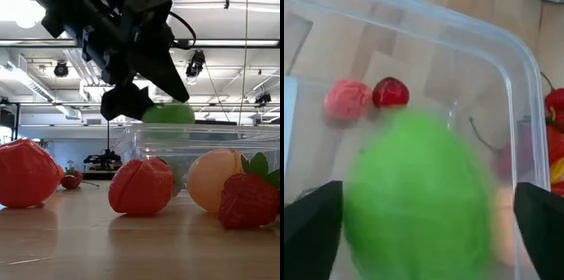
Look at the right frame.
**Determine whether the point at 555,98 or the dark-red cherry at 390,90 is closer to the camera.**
The dark-red cherry at 390,90 is closest.

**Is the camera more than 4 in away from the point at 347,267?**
yep

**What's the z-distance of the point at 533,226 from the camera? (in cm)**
9.7 cm, roughly.

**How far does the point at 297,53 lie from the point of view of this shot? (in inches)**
Close to 8.0 in.

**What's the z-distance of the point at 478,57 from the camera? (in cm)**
The camera is 26.6 cm from the point at 478,57.

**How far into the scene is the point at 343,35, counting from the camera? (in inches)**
Estimated at 8.7 in.

